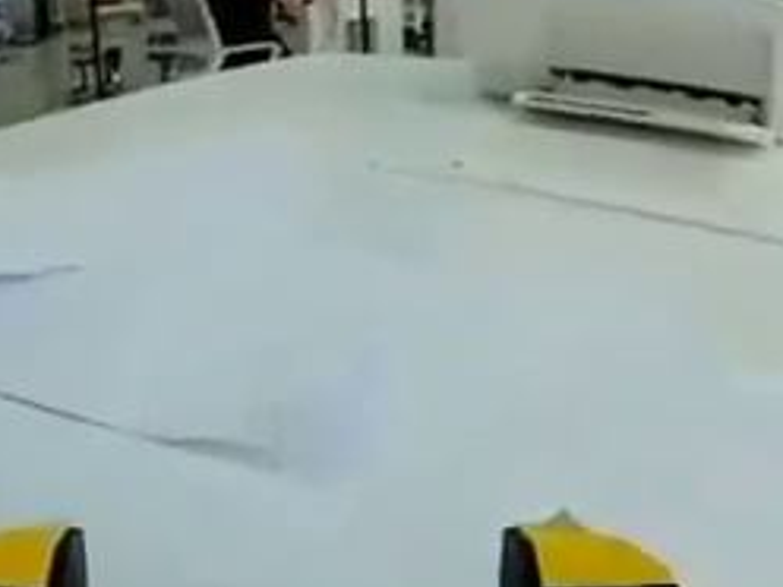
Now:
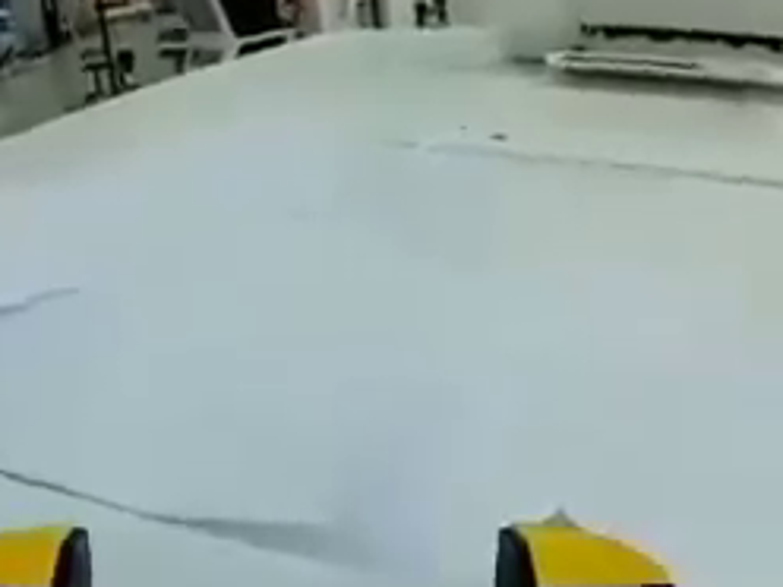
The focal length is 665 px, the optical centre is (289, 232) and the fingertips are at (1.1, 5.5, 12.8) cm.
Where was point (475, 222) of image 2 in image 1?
[431, 237]
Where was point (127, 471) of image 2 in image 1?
[130, 409]
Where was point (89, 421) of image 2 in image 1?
[98, 370]
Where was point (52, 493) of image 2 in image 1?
[68, 422]
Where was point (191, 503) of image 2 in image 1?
[179, 451]
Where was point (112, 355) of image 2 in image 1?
[116, 320]
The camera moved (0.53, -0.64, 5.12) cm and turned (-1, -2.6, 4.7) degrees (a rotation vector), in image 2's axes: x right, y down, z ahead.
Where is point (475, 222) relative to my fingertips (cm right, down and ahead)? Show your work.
Match in image 1: (431, 237)
Lens distortion: too large to triangulate
Estimated depth: about 29.9 cm
Right of the camera: about 8.6 cm
Down from the camera: about -0.5 cm
From the fingertips = (right, down, depth) - fingertips = (8.6, -0.5, 29.9) - (1.1, 5.5, 12.8) = (7.5, -6.0, 17.1) cm
Between the fingers? no
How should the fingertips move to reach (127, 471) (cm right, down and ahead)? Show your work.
Match in image 1: (130, 409)
Lens distortion: too large to triangulate
Estimated depth: about 17.4 cm
Right of the camera: about -4.5 cm
Down from the camera: about 6.7 cm
From the fingertips = (right, down, depth) - fingertips = (-4.5, 6.7, 17.4) - (1.1, 5.5, 12.8) = (-5.6, 1.2, 4.6) cm
Between the fingers? no
